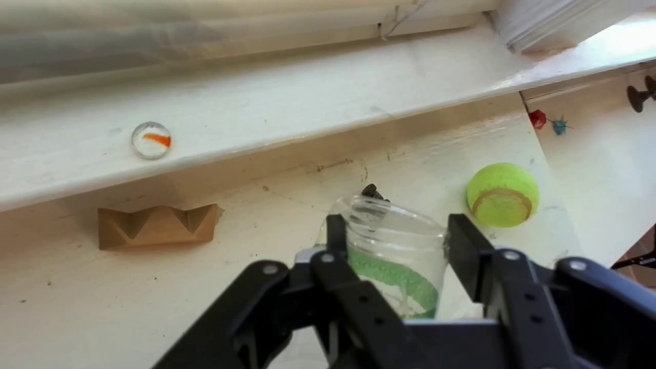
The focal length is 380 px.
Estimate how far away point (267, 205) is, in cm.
28.0
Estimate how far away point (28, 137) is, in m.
0.158
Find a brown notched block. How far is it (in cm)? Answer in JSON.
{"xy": [162, 224], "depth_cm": 22.4}
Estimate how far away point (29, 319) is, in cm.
20.1
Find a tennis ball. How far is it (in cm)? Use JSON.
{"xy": [502, 187], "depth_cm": 34.0}
